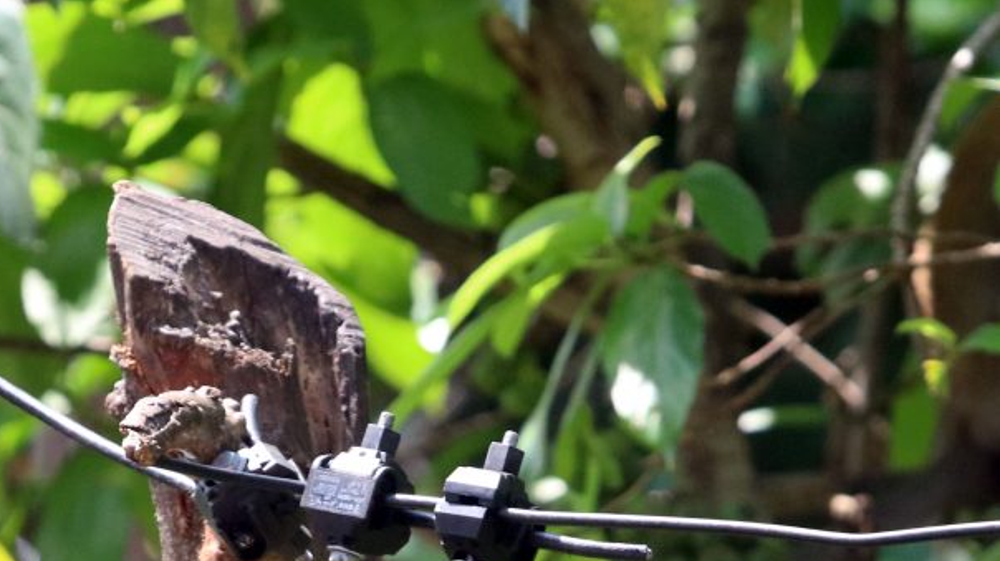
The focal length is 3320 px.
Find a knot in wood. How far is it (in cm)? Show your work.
Location: (182, 426)
Opposite edges: (120, 432), (244, 419)
Size in the image = √((244 − 120)² + (432 − 419)²) = 125 px
Actual size ≈ 3.9 cm
Distance = focal length × actual size / size in the image = 3320 × 3.9 / 125 = 103.6 cm
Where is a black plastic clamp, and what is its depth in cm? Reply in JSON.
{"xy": [358, 498], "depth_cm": 102.7}
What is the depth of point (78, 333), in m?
1.690
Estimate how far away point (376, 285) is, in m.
1.784
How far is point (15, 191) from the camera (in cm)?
141.1
